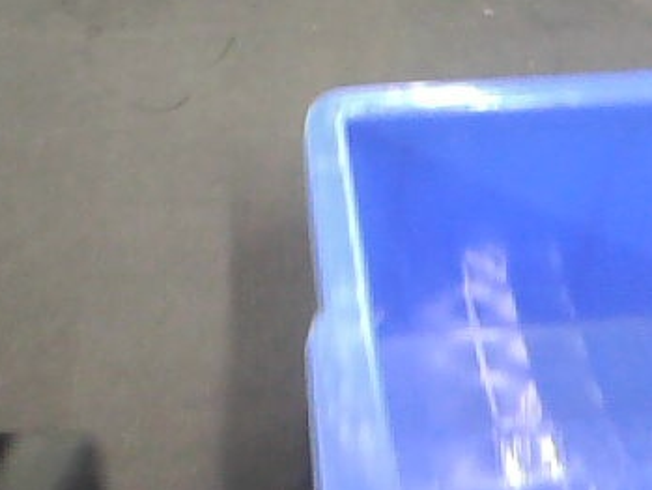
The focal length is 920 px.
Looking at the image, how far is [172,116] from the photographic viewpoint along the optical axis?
622 mm

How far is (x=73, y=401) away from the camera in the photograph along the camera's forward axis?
474mm

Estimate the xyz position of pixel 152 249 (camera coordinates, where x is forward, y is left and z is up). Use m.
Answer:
(0.542, 0.100, -0.003)

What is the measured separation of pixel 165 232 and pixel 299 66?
0.573ft

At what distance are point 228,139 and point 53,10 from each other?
0.20 metres

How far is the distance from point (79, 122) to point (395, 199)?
284mm

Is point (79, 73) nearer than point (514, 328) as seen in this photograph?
No

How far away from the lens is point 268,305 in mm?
508

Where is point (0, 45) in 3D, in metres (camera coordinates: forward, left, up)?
(0.675, 0.230, 0.142)

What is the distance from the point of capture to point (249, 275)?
0.53 metres

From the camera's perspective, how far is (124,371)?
48.6 cm

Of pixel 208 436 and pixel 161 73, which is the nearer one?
pixel 208 436

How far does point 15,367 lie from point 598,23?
47.0 centimetres

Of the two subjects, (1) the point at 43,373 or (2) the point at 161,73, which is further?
(2) the point at 161,73

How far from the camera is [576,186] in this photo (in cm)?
41.8

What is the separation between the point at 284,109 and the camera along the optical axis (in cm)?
62.7

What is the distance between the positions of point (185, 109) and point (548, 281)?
28.3cm

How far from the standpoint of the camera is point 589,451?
0.43 meters

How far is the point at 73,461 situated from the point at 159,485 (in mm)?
351

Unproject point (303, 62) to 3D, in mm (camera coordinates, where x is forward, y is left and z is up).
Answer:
(657, 16, 129)

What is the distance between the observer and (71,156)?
597 millimetres
